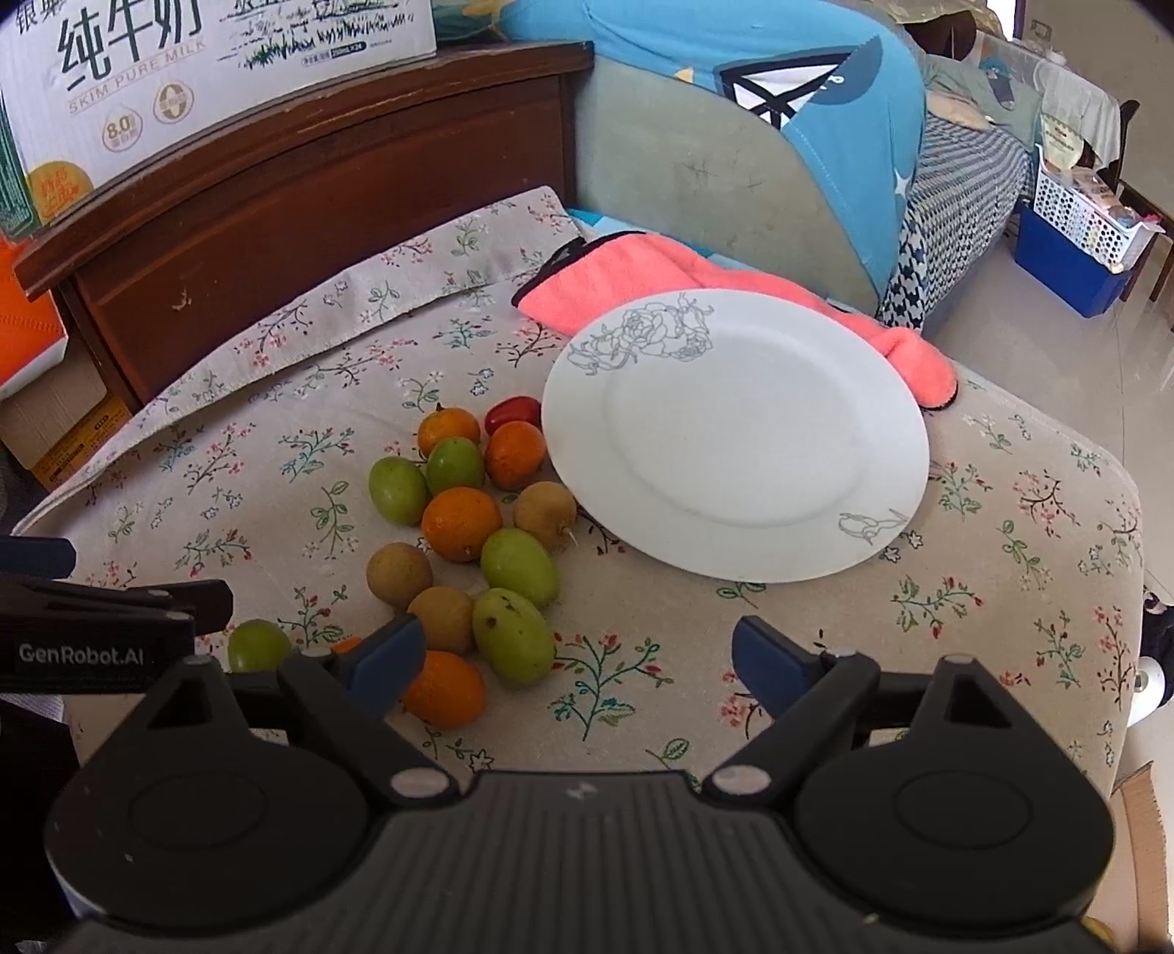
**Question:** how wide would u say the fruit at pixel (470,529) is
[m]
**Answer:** Maybe 0.029 m.

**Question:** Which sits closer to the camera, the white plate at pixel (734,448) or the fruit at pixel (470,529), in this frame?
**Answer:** The fruit is the nearer one.

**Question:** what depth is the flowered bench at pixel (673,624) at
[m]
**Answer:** The flowered bench at pixel (673,624) sits about 0.212 m away.

